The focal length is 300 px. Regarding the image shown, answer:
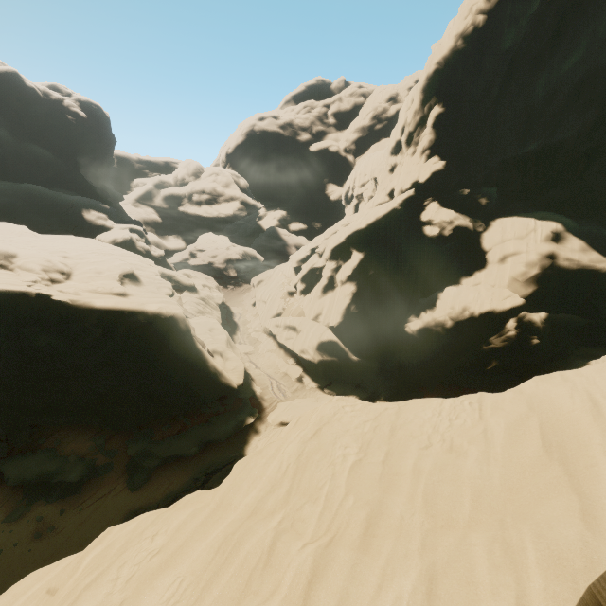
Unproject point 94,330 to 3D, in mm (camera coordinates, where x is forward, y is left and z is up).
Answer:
(21641, 14912, -1995)

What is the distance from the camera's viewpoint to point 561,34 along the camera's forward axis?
2727 centimetres

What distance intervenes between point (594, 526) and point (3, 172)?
224 feet

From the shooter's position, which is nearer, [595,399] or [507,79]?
[595,399]

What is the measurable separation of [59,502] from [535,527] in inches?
1000

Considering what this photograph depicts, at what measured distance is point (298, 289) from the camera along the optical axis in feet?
139

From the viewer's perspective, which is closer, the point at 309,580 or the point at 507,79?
the point at 309,580

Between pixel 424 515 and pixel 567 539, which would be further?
pixel 424 515

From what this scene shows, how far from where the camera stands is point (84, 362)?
20.6m

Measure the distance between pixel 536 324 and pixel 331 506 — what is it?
24857 millimetres

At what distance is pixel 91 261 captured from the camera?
26.5m

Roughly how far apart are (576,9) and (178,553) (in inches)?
1824

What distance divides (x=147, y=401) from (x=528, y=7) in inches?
1949

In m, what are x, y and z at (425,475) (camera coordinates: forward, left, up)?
(8.43, -3.41, -4.81)

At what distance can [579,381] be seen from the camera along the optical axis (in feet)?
30.3

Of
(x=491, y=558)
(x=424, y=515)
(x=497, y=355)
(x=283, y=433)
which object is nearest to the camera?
(x=491, y=558)

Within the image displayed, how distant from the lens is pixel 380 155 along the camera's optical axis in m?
55.2

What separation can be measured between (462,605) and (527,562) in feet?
4.35

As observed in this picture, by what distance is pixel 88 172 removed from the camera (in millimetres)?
58969

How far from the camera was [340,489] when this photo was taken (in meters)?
9.02

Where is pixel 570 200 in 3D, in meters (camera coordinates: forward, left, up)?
(31.11, -27.46, 10.55)

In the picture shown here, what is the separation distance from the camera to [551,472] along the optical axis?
703cm

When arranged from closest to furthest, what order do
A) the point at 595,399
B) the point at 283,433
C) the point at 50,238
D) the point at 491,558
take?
the point at 491,558 → the point at 595,399 → the point at 283,433 → the point at 50,238
